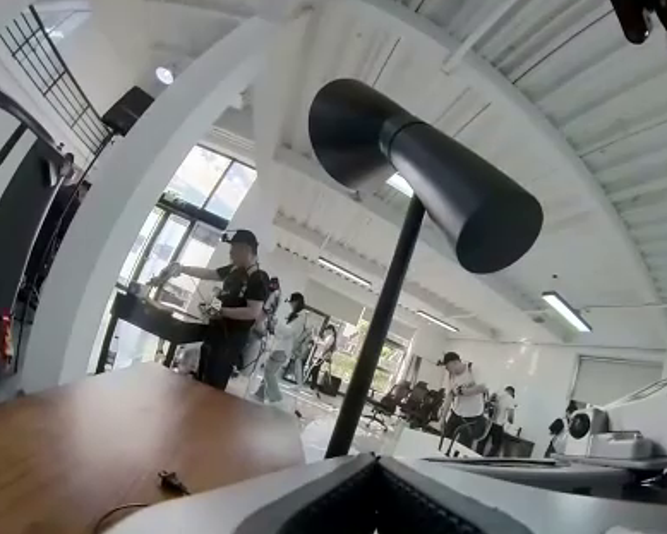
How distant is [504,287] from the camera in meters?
3.371

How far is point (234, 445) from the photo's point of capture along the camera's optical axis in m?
0.510

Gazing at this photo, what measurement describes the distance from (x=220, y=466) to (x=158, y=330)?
50.90 inches

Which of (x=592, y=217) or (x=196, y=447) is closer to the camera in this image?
(x=196, y=447)

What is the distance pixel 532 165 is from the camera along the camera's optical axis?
1.732 metres

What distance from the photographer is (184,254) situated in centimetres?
611.3

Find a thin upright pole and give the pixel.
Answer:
(374, 325)

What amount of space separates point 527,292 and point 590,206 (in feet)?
6.909

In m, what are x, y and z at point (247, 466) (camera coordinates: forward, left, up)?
(0.438, 0.199, -0.406)

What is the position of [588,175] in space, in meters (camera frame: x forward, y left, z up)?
(1.407, -1.824, 0.810)

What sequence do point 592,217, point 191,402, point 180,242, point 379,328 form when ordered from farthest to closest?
1. point 180,242
2. point 592,217
3. point 191,402
4. point 379,328

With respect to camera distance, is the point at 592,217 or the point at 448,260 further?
the point at 448,260

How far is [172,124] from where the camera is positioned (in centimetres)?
113.7

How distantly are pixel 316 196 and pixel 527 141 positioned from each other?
8.798 ft

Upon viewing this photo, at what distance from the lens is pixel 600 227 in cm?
169.4

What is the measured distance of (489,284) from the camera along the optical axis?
3.317m

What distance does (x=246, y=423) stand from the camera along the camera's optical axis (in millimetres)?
673

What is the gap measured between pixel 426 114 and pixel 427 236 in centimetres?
163.5
